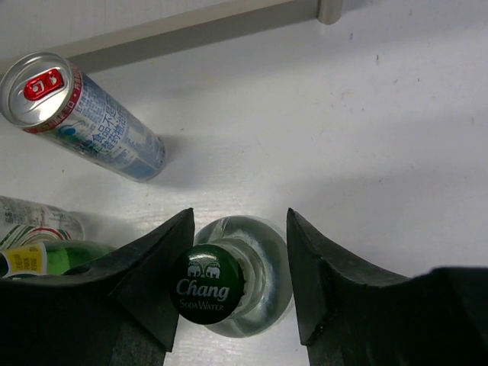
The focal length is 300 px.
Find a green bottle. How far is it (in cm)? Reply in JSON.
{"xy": [51, 257], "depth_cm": 18.9}
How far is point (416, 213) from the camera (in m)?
0.252
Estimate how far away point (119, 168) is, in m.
0.255
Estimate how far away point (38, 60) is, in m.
0.184
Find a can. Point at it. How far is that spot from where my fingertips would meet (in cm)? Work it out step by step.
Where the fingertips would meet: pixel (239, 218), depth: about 14.9 cm
Can: pixel (49, 99), depth: about 17.7 cm
Forward = object depth - fingertip depth = 17.7 - 14.9 = 2.8 cm
Right of the fingertips: about -11.5 cm
Down from the fingertips: about -6.7 cm
Total distance = sqrt(forward^2 + right^2 + down^2) = sqrt(2.8^2 + (-11.5)^2 + (-6.7)^2) = 13.6 cm
